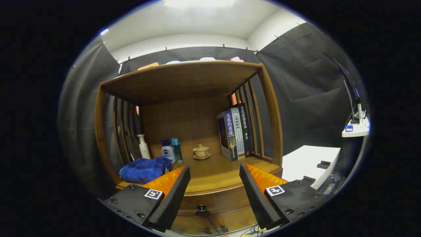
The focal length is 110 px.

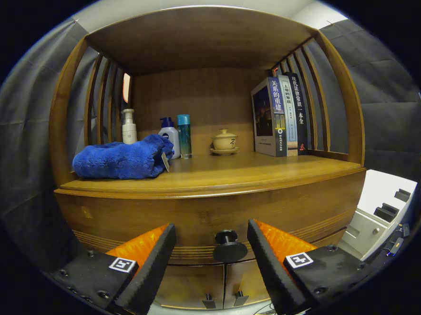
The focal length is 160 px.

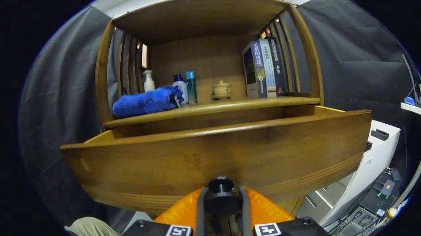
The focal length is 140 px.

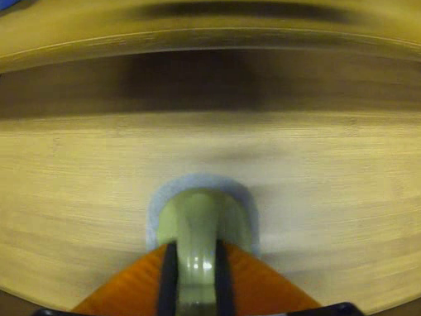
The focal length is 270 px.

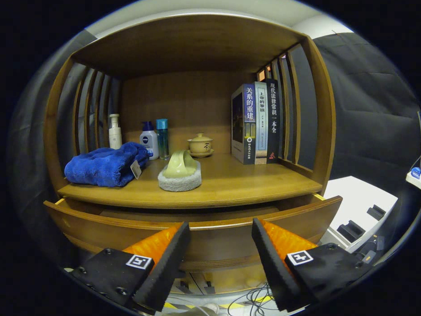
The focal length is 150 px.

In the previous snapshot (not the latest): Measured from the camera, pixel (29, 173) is 19.5 cm away.
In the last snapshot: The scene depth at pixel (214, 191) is 22.4 cm.
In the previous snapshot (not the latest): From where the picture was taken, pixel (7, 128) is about 20.9 cm away.
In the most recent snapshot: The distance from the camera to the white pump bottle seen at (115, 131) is 41.4 cm.
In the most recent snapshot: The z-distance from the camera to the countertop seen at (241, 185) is 24.2 cm.
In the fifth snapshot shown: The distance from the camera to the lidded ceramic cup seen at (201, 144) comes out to 45.2 cm.
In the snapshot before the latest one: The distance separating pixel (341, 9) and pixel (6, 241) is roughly 30.3 cm.
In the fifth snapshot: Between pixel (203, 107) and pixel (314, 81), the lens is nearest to pixel (314, 81).
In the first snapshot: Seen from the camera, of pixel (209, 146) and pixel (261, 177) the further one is pixel (209, 146).
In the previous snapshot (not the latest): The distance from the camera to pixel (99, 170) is 19.4 cm.
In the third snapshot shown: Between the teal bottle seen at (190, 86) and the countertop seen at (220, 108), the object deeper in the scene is the teal bottle.
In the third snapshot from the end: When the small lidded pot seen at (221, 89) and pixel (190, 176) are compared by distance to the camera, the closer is pixel (190, 176).
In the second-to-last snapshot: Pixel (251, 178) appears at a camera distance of 18.8 cm.
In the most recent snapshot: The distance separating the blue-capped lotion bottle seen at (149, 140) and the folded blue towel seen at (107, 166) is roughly 23.9 cm.
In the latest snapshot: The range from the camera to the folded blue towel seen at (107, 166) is 21.5 cm.
